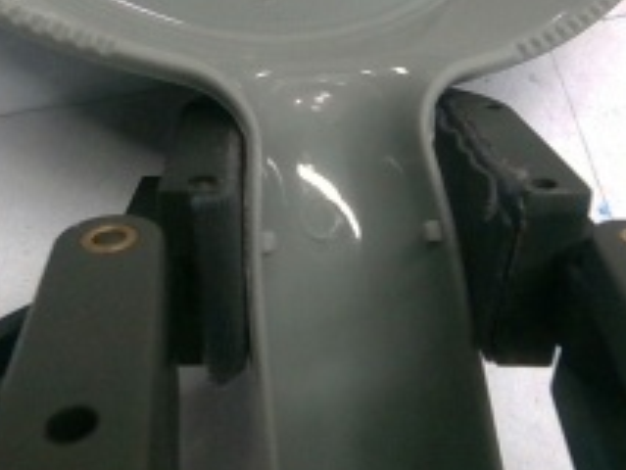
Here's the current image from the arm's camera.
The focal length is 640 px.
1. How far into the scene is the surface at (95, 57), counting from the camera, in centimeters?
8.7 cm
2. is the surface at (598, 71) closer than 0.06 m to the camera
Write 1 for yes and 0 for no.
0
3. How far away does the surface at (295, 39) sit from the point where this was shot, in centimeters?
11.8 cm
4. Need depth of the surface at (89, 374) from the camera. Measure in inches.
2.3 in
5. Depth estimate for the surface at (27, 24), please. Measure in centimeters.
8.3 cm
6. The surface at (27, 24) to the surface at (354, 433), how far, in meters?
0.069 m
